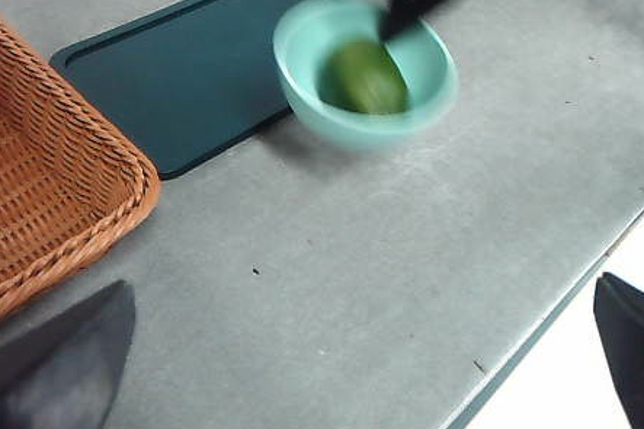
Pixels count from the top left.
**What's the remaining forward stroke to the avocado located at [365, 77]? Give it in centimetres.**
36.0 cm

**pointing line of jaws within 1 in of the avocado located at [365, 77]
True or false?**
false

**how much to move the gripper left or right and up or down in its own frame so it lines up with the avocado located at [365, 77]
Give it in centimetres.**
left 0.2 cm / down 5.8 cm

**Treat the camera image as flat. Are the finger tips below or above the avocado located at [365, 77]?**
below

